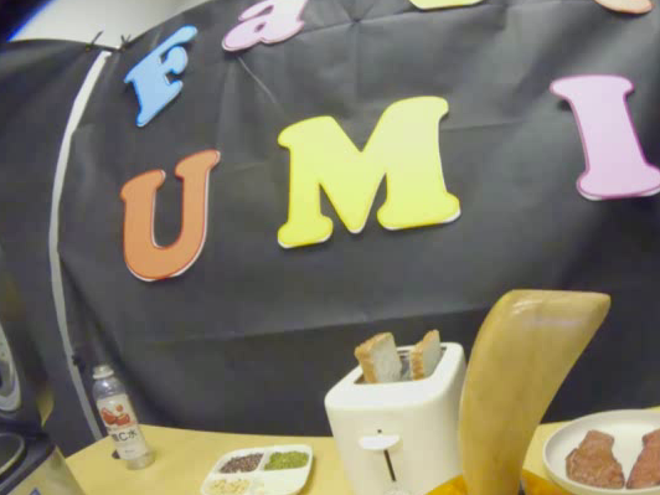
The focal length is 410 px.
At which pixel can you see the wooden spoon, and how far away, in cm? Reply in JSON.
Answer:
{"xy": [517, 386], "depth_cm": 8.3}

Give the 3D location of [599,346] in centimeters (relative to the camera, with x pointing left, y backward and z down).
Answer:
(-45.7, -54.9, 18.7)

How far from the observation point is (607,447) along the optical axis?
1.080 ft

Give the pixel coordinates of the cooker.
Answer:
[16, 490]

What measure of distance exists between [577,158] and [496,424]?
0.695 metres

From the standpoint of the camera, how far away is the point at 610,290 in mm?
552

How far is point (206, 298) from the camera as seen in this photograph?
0.836 m

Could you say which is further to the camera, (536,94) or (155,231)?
(155,231)

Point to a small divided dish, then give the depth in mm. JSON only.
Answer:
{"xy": [261, 472], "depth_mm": 480}

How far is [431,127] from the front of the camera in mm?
740

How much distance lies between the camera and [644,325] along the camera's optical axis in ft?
1.703

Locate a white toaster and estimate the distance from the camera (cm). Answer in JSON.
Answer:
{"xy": [392, 429], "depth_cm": 31.6}

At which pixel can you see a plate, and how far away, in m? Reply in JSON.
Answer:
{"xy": [627, 454], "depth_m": 0.304}

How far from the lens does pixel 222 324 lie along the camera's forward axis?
0.815m

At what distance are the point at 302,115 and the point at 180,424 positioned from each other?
826 millimetres

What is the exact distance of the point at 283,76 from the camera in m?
0.881

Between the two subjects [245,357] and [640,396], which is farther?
[245,357]

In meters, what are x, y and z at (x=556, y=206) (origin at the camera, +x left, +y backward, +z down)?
(-0.380, -0.609, -0.094)

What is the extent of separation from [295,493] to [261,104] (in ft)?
2.807

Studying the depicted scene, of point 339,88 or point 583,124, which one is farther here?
point 339,88

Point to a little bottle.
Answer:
(117, 411)

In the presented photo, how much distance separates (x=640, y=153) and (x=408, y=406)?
0.652 m

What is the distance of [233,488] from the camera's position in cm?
43.4
